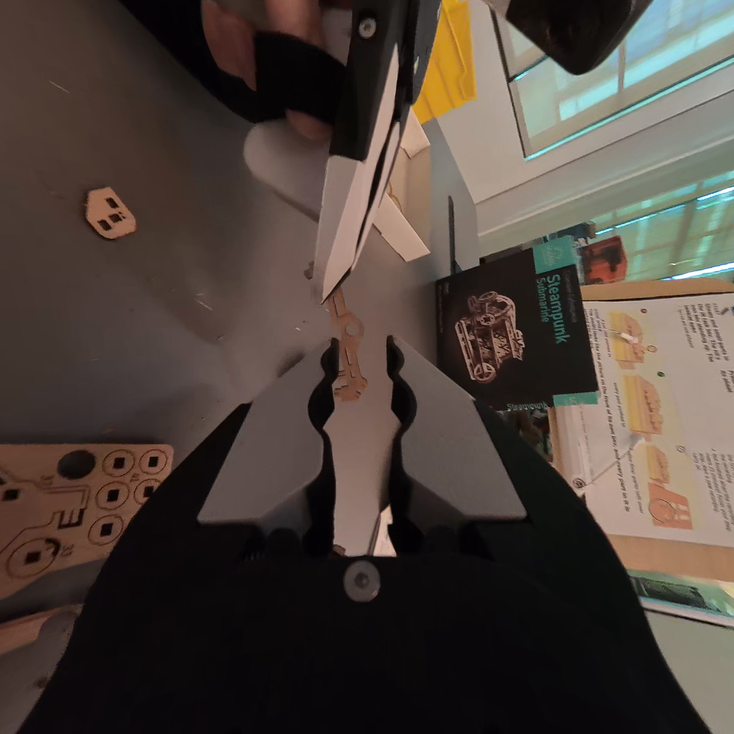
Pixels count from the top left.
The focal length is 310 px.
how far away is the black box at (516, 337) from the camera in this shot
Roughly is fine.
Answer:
I'd say 364 millimeters.
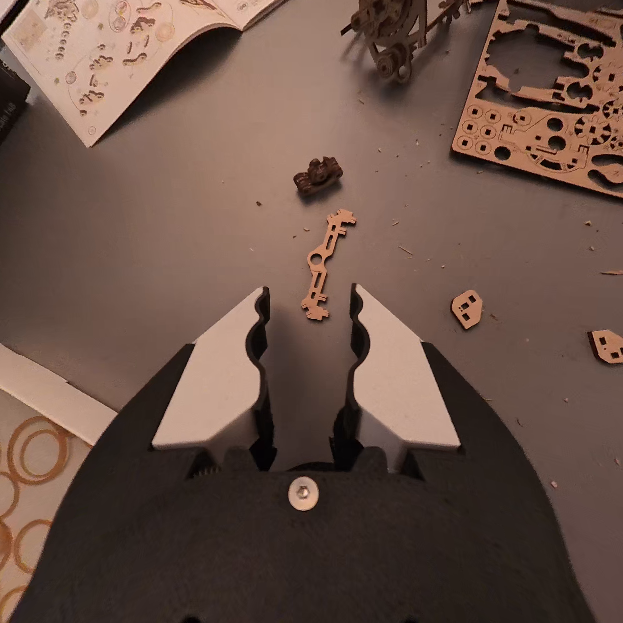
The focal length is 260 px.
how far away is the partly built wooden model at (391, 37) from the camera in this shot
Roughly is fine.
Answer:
I'd say 172 millimeters.
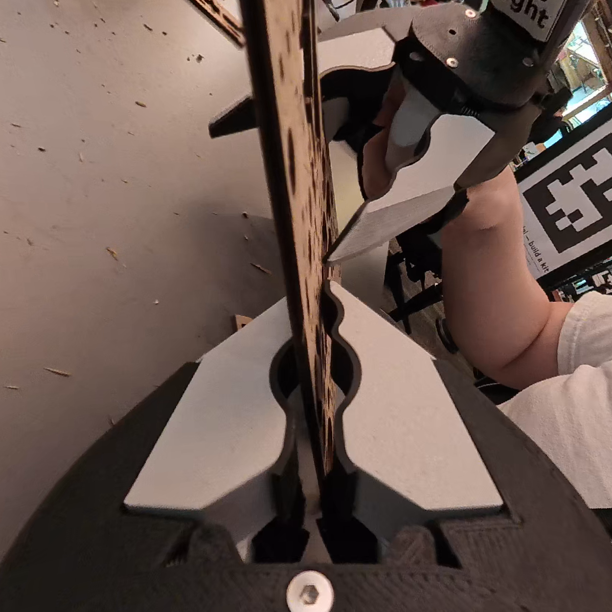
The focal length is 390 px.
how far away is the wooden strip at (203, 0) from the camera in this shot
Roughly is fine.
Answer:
I'd say 296 millimeters.
